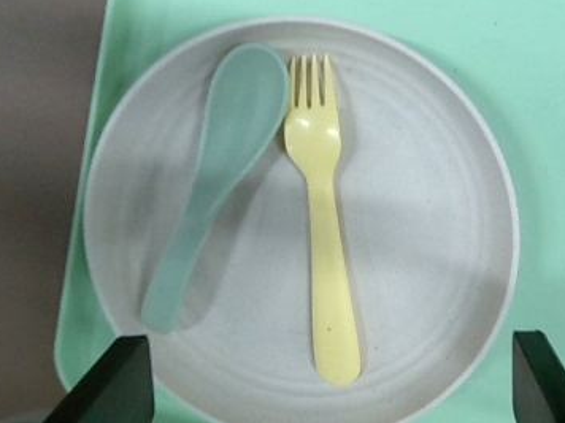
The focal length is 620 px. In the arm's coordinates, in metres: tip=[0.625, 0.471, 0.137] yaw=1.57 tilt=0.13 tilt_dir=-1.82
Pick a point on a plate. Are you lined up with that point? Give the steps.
Plate: at (427, 209)
Spot straight below the gripper: (383, 220)
Gap right in the image ≈ 0.021 m
Gap up in the image ≈ 0.005 m
Image right, in the arm's axes = (cos(yaw), sin(yaw)) = (cos(1.57), sin(1.57)) = (0.001, 1.000)
Image up, in the arm's axes = (-sin(yaw), cos(yaw)) = (-1.000, 0.001)
Move = gap right × image right + gap up × image up = 0.021 × (0.001, 1.000) + 0.005 × (-1.000, 0.001) = (-0.005, 0.021) m
New position = tip + move = (0.625, 0.471) + (-0.005, 0.021) = (0.620, 0.492) m
Distance to move = √((-0.005)² + 0.021²) = 0.022 m
Lined up (within 0.02 m)? 0.022 ≥ 0.02, so no
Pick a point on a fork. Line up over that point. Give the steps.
Fork: at (311, 122)
Spot straight below the gripper: (383, 220)
Gap right in the image ≈ -0.032 m
Gap up in the image ≈ 0.049 m
Image right, in the arm's axes = (cos(yaw), sin(yaw)) = (cos(1.57), sin(1.57)) = (0.001, 1.000)
Image up, in the arm's axes = (-sin(yaw), cos(yaw)) = (-1.000, 0.001)
Move = gap right × image right + gap up × image up = -0.032 × (0.001, 1.000) + 0.049 × (-1.000, 0.001) = (-0.049, -0.032) m
New position = tip + move = (0.625, 0.471) + (-0.049, -0.032) = (0.576, 0.439) m
Distance to move = √((-0.049)² + (-0.032)²) = 0.059 m
Lined up to begin with (within 0.02 m)? 0.059 ≥ 0.02, so no
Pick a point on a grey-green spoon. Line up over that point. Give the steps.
Grey-green spoon: at (248, 95)
Spot straight below the gripper: (383, 220)
Gap right in the image ≈ -0.061 m
Gap up in the image ≈ 0.062 m
Image right, in the arm's axes = (cos(yaw), sin(yaw)) = (cos(1.57), sin(1.57)) = (0.001, 1.000)
Image up, in the arm's axes = (-sin(yaw), cos(yaw)) = (-1.000, 0.001)
Move = gap right × image right + gap up × image up = -0.061 × (0.001, 1.000) + 0.062 × (-1.000, 0.001) = (-0.062, -0.061) m
New position = tip + move = (0.625, 0.471) + (-0.062, -0.061) = (0.563, 0.410) m
Distance to move = √((-0.062)² + (-0.061)²) = 0.087 m
Lined up to begin with (within 0.02 m)? 0.087 ≥ 0.02, so no
